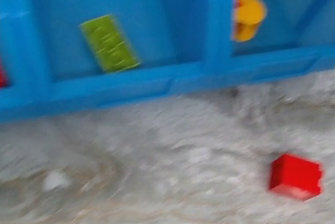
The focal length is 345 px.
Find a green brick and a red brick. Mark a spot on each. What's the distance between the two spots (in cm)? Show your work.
Green brick: at (109, 43), depth ~ 33.3 cm
Red brick: at (293, 176), depth ~ 31.4 cm
Difference across the image ~ 21.4 cm
Depth difference = 33.3 - 31.4 = 1.9 cm
Straight-line distance = sqrt(difference across the image**2 + depth difference**2) = sqrt(21.4**2 + 1.9**2) = 21.5 cm
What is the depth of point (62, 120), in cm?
32.2
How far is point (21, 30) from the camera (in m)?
0.232
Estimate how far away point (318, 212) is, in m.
0.341
